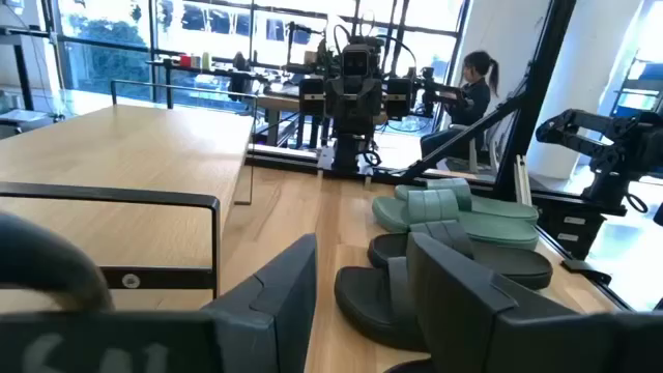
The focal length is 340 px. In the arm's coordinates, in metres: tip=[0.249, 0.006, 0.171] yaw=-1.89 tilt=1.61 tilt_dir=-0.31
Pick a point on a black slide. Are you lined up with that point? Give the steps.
Black slide: at (521, 264)
Spot straight below the gripper: (345, 347)
Offset right in the image ≈ 0.262 m
Offset up in the image ≈ 0.298 m
Image right, in the arm's axes = (cos(yaw), sin(yaw)) = (cos(-1.89), sin(-1.89)) = (-0.314, -0.949)
Image up, in the arm's axes = (-sin(yaw), cos(yaw)) = (0.949, -0.314)
Move = offset right · image right + offset up · image up = 0.262 · (-0.314, -0.949) + 0.298 · (0.949, -0.314) = (0.201, -0.342) m
Target = tip + move = (0.249, 0.006) + (0.201, -0.342) = (0.450, -0.336) m
Distance to move = √(0.201² + (-0.342)²) = 0.397 m
Lined up (within 0.02 m)? 0.397 ≥ 0.02, so no
